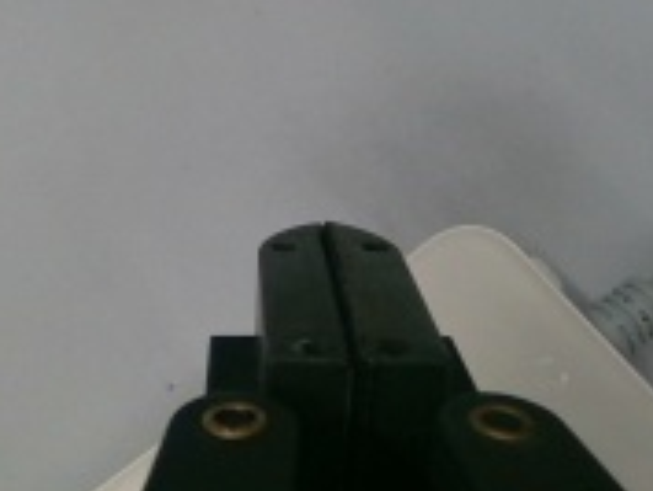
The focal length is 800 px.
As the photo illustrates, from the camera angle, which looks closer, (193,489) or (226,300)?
(193,489)

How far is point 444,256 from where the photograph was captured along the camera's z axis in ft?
0.550

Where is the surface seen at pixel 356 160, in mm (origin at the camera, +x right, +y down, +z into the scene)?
(7, -22, 208)

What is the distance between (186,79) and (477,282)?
104 mm

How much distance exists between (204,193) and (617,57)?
0.364ft

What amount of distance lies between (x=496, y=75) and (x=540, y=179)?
0.031 metres

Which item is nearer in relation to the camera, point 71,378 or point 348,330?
point 348,330

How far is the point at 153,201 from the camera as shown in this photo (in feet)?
0.686

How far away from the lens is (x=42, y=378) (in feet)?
0.640

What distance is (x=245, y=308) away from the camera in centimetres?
19.7

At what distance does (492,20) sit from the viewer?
0.219 metres

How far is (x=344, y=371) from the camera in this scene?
2.92 inches

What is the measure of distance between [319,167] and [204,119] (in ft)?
0.115

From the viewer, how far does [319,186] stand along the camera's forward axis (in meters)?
0.206

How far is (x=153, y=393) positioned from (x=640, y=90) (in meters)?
0.142

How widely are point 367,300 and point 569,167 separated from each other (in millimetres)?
132

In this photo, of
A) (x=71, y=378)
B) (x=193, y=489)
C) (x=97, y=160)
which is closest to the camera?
(x=193, y=489)

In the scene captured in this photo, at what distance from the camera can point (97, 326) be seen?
0.198 meters

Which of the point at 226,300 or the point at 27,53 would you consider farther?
the point at 27,53

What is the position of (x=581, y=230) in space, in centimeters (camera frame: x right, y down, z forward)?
(5.9, -0.4, 19.7)

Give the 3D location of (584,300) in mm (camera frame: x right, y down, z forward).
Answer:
(58, 13, 191)

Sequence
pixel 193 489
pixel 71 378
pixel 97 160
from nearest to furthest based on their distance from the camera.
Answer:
pixel 193 489, pixel 71 378, pixel 97 160

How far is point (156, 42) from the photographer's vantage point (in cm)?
22.6
